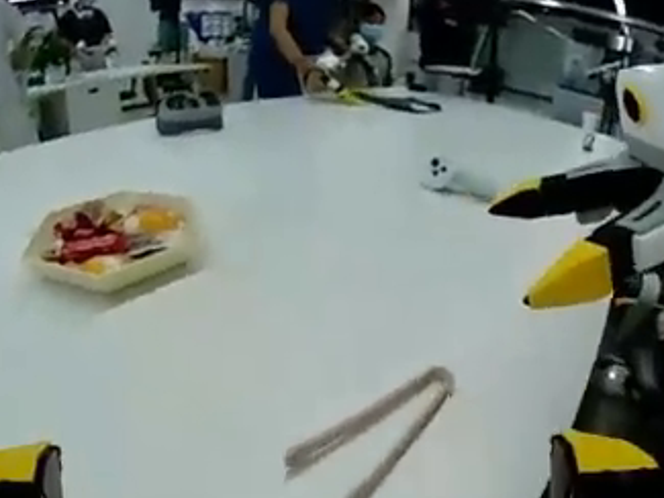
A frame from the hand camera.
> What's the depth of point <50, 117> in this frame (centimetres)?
Around 244 centimetres.
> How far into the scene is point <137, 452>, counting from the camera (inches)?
Around 9 inches.
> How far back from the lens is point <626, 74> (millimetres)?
Around 214 millimetres.
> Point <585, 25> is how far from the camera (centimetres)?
Around 451 centimetres.
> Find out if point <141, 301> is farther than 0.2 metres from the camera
Yes.
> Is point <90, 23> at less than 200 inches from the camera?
Yes.
